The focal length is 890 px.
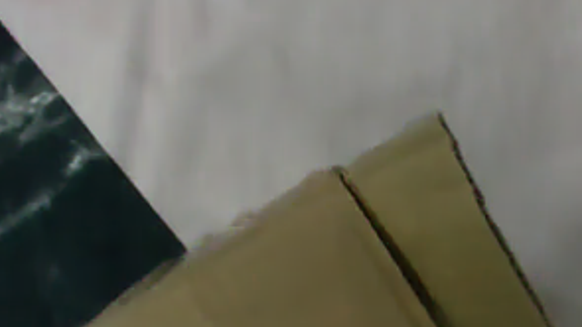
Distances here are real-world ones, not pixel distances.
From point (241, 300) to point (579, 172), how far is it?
0.698 feet

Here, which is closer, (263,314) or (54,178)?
(263,314)

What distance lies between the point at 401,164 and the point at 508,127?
0.593 ft

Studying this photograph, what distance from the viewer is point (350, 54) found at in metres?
0.407

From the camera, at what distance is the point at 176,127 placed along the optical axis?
407 mm

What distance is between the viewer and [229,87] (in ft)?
1.335

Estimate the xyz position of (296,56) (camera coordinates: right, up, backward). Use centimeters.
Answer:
(0.3, 4.9, -40.7)

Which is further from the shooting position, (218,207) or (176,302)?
(218,207)

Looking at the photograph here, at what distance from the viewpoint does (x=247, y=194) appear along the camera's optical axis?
40.7 cm

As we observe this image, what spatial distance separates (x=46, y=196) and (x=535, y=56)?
0.760ft

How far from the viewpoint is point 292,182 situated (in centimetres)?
40.7

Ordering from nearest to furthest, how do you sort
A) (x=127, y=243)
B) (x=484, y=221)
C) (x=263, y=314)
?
(x=484, y=221)
(x=263, y=314)
(x=127, y=243)

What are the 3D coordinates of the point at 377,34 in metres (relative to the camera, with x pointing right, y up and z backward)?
(0.040, 0.059, -0.407)

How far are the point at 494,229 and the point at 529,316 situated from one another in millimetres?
26

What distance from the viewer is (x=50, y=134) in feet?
1.332

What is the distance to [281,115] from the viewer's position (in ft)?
1.335

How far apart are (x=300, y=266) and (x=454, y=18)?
196 millimetres

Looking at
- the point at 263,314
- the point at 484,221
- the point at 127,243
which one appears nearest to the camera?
the point at 484,221

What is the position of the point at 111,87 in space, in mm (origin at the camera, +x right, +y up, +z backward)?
(-82, 35, -407)

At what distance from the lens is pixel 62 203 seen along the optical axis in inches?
15.95

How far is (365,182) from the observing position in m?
0.258

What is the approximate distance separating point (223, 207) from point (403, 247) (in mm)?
161
